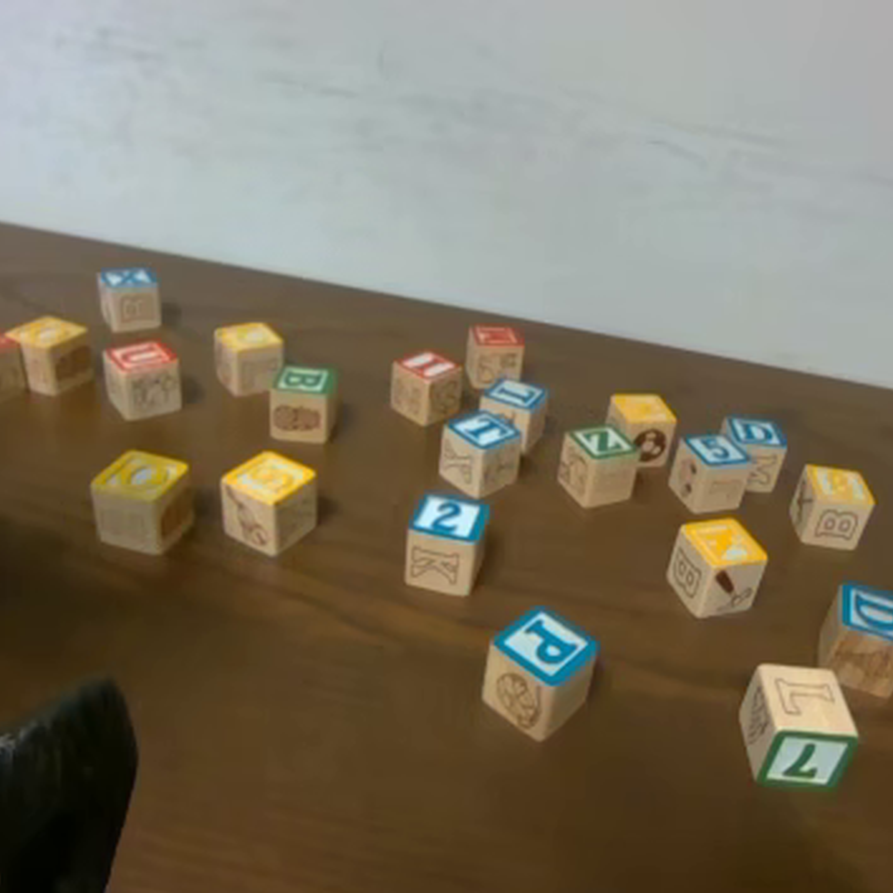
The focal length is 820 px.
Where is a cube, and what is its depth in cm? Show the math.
Location: (145, 508)
Opposite edges: (142, 452), (142, 551)
Size in the image = 551 - 452 = 99 px
Actual size ≈ 4.3 cm
Distance from the camera = focal length * actual size / size in the image = 820 * 4.3 / 99 = 35.6 cm
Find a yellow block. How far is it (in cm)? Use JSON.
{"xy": [268, 478], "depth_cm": 36.0}
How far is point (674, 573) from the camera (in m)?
0.38
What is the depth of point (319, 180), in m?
0.60
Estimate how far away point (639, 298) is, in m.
0.61
